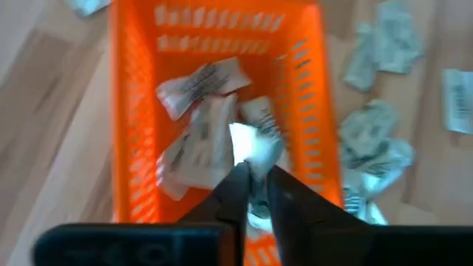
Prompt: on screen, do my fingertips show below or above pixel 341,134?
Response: Below.

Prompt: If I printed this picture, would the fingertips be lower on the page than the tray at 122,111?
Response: Yes.

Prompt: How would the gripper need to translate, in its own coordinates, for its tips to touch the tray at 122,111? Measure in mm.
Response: Left 63 mm, up 29 mm, forward 8 mm.

